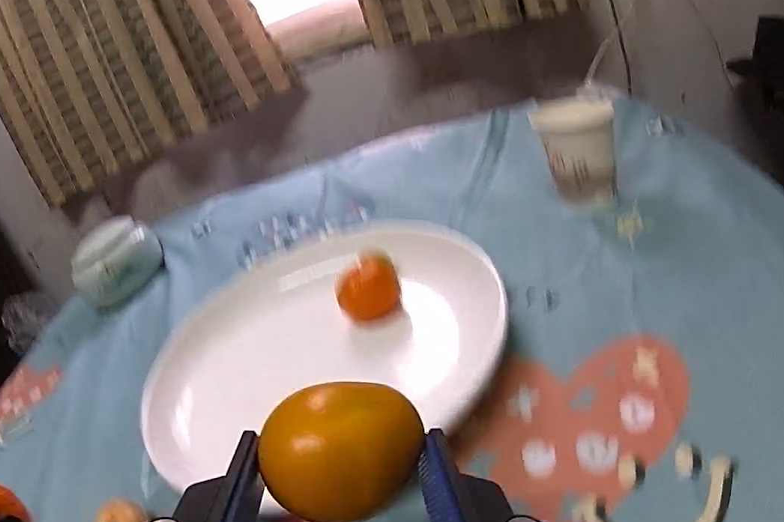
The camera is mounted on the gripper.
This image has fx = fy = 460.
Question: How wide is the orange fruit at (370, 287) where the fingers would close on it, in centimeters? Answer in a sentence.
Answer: The real-world width of the orange fruit at (370, 287) is close to 4.5 cm.

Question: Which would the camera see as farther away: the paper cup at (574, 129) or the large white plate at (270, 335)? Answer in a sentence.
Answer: Out of the paper cup at (574, 129) and the large white plate at (270, 335), the one further from the camera is the large white plate.

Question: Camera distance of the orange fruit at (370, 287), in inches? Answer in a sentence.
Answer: The z-distance from the camera to the orange fruit at (370, 287) is 12.4 in.

